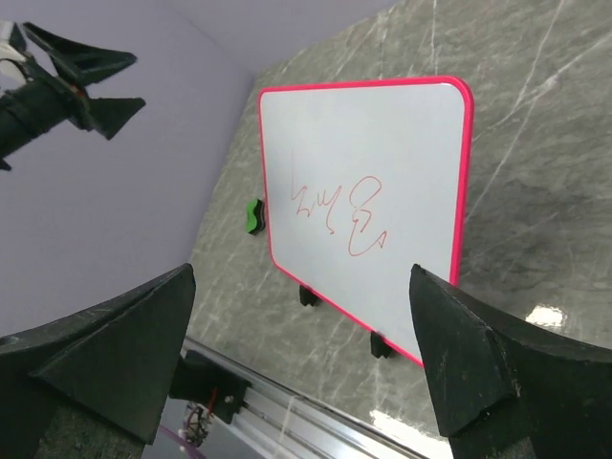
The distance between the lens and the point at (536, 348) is 7.0 centimeters.
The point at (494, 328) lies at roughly 8.5 centimeters from the camera.
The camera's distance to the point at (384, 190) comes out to 37.5 centimeters.
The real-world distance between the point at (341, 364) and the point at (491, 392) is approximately 43.6 centimeters.
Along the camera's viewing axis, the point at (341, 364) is 49.1 centimeters out.
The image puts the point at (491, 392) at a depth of 8.0 centimeters.
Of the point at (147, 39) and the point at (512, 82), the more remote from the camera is the point at (147, 39).
